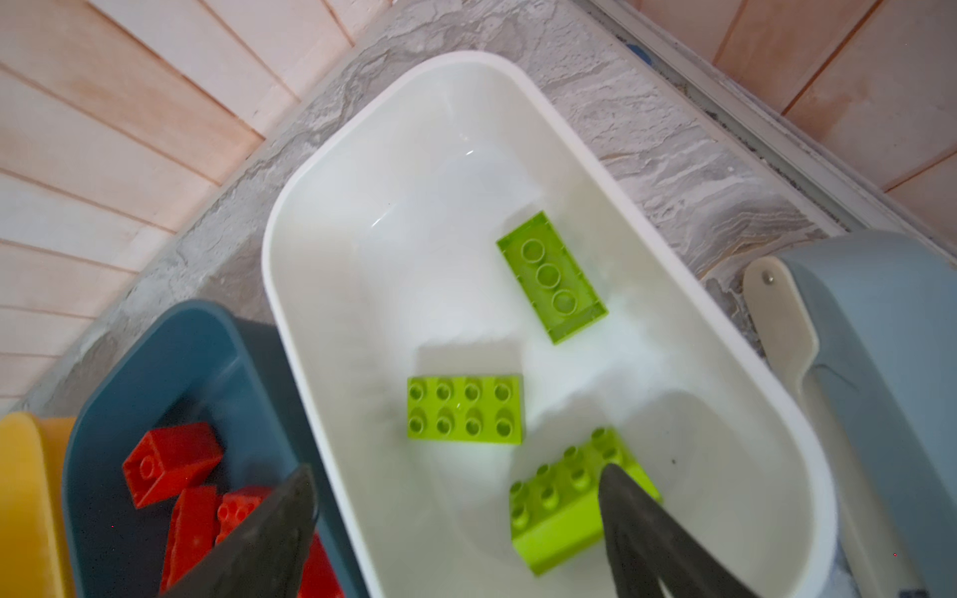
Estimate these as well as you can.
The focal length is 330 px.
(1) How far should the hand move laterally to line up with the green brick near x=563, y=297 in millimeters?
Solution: Right 60mm
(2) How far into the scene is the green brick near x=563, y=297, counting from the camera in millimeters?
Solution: Roughly 178mm
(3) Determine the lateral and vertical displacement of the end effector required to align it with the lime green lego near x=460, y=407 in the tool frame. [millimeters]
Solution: Right 4mm, down 44mm
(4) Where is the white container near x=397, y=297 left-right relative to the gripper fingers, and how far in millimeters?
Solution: Left 36mm
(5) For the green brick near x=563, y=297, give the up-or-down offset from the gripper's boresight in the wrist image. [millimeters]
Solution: Up 5mm
